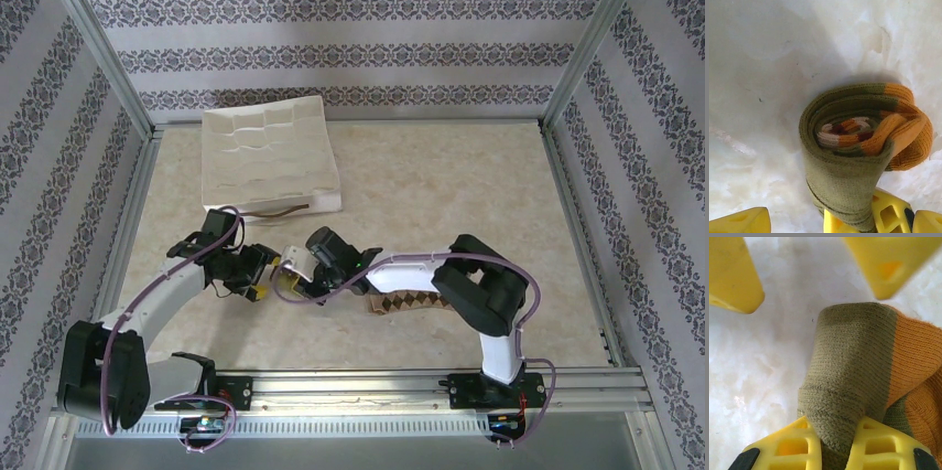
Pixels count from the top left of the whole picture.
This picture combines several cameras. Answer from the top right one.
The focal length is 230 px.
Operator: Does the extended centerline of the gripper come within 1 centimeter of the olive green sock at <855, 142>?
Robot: Nope.
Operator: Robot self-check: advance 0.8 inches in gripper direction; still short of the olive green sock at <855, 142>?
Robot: Yep.
